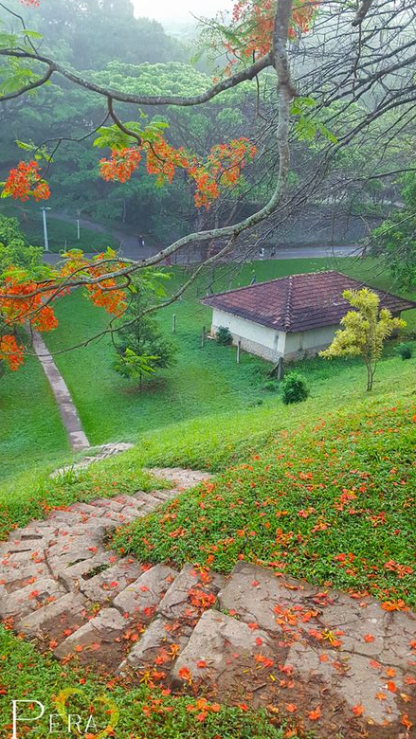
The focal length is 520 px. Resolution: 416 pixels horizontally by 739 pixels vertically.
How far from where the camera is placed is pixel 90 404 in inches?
682

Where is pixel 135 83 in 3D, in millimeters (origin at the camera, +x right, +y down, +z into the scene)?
(-3782, -14810, 27173)

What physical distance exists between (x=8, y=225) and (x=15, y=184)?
17.6 metres

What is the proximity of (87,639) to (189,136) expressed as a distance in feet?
92.2

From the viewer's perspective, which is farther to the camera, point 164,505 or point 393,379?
point 393,379

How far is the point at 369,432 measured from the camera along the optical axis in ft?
20.9

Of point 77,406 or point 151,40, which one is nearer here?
point 77,406

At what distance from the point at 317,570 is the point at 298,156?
8292 mm

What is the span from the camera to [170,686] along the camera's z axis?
3267mm

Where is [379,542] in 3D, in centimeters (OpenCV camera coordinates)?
(143, 145, 438)

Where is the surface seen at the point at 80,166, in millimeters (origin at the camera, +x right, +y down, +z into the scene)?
(-7402, -11761, 30314)

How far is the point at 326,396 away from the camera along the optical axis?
13.6 m

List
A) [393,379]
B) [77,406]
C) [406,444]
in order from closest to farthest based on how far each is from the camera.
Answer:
1. [406,444]
2. [393,379]
3. [77,406]

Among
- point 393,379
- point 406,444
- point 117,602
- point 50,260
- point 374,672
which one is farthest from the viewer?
point 50,260

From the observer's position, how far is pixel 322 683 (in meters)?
3.18

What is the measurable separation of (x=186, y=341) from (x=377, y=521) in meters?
18.4

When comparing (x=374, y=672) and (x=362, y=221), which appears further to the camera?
(x=362, y=221)

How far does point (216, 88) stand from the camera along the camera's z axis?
3.67 meters

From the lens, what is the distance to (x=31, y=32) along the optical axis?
13.1ft

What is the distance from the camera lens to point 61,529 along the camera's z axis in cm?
579

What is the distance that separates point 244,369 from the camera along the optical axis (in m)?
19.8

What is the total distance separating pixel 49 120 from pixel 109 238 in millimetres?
8004

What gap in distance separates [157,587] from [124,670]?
2.91ft
